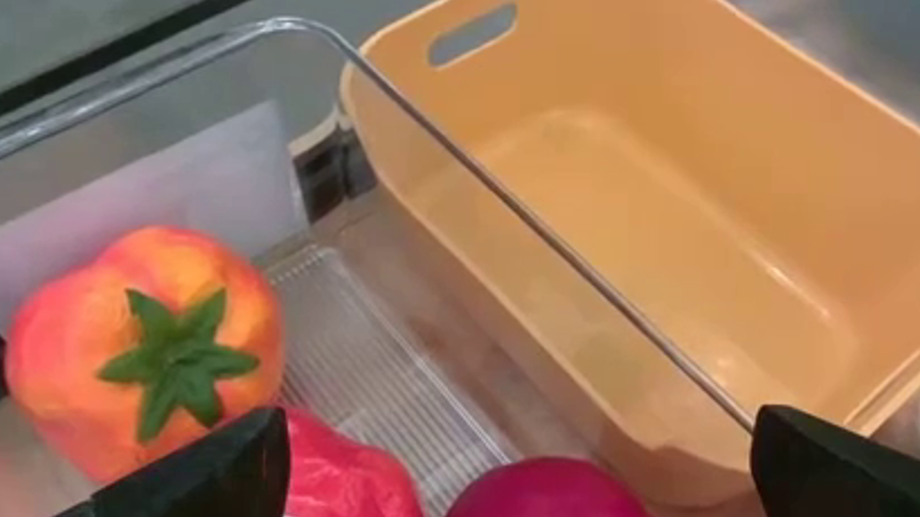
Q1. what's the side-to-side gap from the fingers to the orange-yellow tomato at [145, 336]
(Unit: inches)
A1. About 3.8 in to the left.

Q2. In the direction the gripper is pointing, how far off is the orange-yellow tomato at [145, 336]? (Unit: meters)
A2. Around 0.092 m to go.

